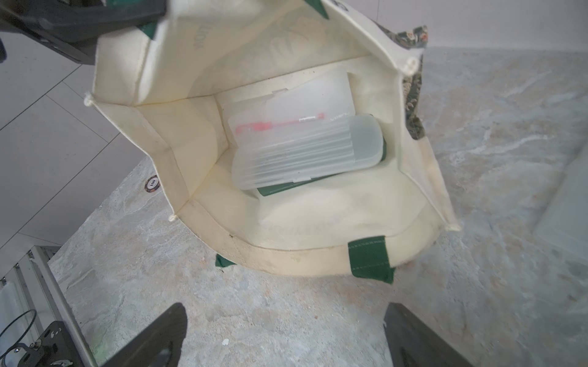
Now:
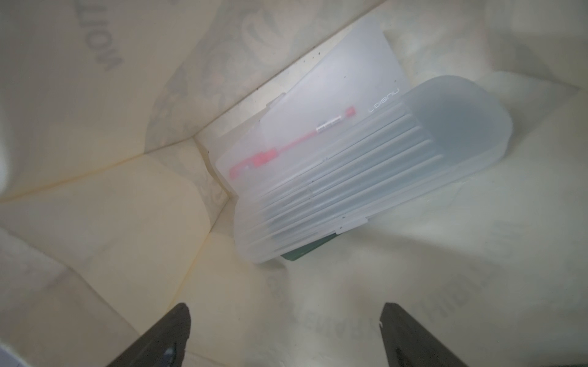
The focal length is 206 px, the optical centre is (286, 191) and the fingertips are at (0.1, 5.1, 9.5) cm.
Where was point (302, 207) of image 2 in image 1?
[278, 163]
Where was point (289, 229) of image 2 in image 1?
[267, 173]
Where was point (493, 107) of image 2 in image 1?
[380, 139]
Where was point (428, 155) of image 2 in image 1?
[347, 153]
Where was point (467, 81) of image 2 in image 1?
[379, 123]
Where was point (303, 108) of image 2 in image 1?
[294, 103]
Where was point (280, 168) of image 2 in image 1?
[270, 136]
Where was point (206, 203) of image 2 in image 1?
[217, 143]
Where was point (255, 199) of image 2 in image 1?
[250, 151]
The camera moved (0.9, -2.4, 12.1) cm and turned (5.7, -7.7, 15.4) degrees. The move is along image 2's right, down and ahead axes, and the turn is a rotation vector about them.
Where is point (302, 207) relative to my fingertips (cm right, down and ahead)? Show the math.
In image 1: (278, 163)
Lens distortion: small, but non-square pixels can throw off triangulation
Estimated depth ≈ 17.8 cm
Right of the camera = (x − centre x) × depth / focal length = (302 − 286) × 17.8 / 206 = 1.4 cm
Down from the camera = (y − centre y) × depth / focal length = (207 − 191) × 17.8 / 206 = 1.4 cm
From the fingertips = (right, down, depth) − fingertips = (1.4, 1.4, 17.8) − (0.1, 5.1, 9.5) = (1.3, -3.7, 8.3) cm
Between the fingers? no
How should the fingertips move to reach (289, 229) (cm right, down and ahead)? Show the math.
In image 1: (267, 173)
Lens distortion: small, but non-square pixels can throw off triangulation
Estimated depth ≈ 17.9 cm
Right of the camera ≈ 0.3 cm
Down from the camera ≈ 3.1 cm
From the fingertips = (right, down, depth) − fingertips = (0.3, 3.1, 17.9) − (0.1, 5.1, 9.5) = (0.2, -2.0, 8.4) cm
Between the fingers? no
